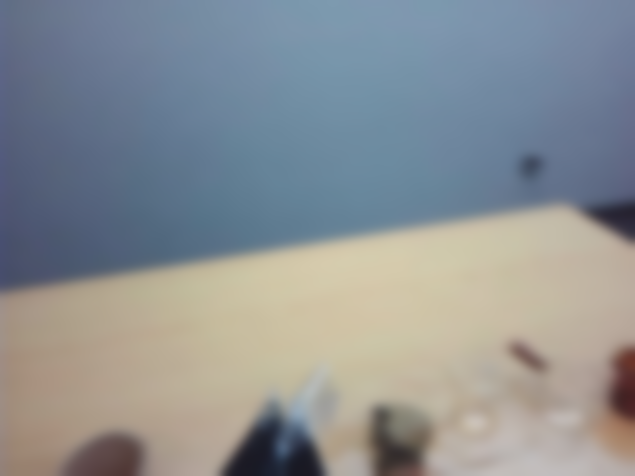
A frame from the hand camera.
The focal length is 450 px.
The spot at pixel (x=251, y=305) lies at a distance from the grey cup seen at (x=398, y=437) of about 1.1 ft.
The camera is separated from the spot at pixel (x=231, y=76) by 5.4 ft.
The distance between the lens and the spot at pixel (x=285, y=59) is 5.4 ft.
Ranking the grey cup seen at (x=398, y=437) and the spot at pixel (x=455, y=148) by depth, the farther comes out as the spot at pixel (x=455, y=148).
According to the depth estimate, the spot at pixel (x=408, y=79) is 6.0 ft from the camera.
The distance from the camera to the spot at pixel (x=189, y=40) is 5.1 ft.
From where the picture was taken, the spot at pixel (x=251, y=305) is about 2.4 ft away.
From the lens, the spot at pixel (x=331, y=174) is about 6.4 ft away.
